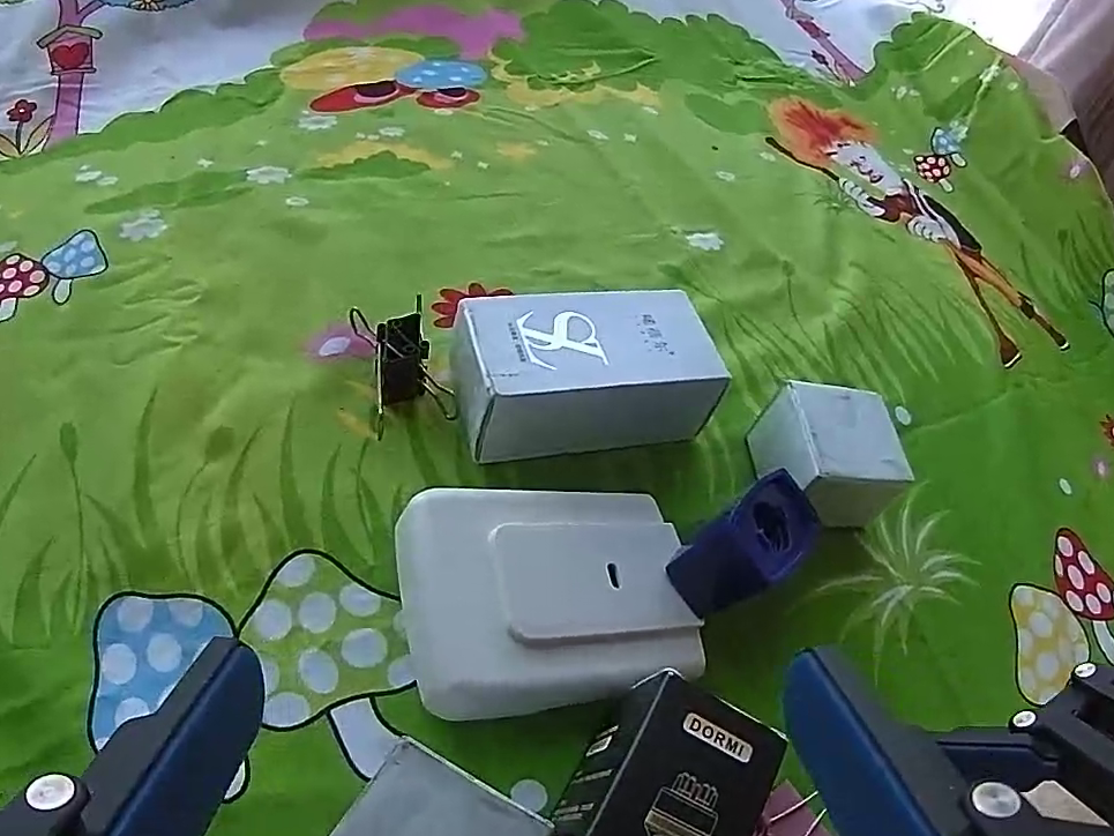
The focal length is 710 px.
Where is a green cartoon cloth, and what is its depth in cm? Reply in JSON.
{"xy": [189, 400], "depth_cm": 22.1}
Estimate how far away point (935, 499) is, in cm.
26.7
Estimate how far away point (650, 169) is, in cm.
35.8
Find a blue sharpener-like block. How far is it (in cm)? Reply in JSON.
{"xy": [746, 550], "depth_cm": 18.5}
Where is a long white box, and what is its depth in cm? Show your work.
Location: (591, 368)
Opposite edges: (582, 293), (598, 450)
Apparent size = sqrt((598 - 582)**2 + (450 - 293)**2) = 158 px
Real size ~ 5.2 cm
Distance = focal length * real size / apparent size = 710 * 5.2 / 158 = 23.4 cm
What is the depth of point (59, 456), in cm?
19.9
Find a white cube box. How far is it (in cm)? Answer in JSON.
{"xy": [831, 449], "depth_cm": 22.0}
